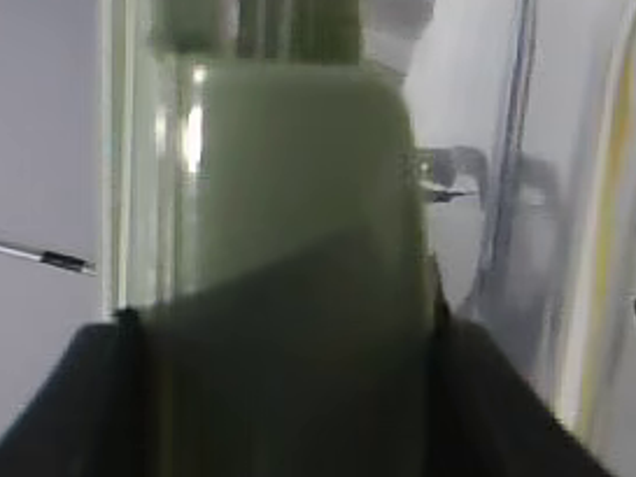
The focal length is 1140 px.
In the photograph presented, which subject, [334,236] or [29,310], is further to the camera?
[29,310]

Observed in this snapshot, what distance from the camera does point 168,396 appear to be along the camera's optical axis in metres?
0.10

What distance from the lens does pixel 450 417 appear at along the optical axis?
0.320 ft

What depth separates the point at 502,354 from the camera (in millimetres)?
106

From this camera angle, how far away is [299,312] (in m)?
0.10

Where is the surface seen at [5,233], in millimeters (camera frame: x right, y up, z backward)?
(-331, 5, -1209)

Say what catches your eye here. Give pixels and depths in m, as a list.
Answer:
- lunch box (331, 236): 0.098 m

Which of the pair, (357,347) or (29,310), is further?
(29,310)

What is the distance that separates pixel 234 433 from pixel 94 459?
0.053 ft

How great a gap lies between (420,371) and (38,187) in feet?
3.87

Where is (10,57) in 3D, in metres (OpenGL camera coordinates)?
(-0.351, 0.207, -1.287)

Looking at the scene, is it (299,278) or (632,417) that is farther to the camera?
(632,417)

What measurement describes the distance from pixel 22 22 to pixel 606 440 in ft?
3.55

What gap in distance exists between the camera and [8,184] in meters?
1.23

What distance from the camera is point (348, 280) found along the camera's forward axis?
0.10 metres

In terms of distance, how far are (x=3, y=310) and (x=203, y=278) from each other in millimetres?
1145

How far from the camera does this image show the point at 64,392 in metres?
0.10

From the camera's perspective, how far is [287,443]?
0.10 metres
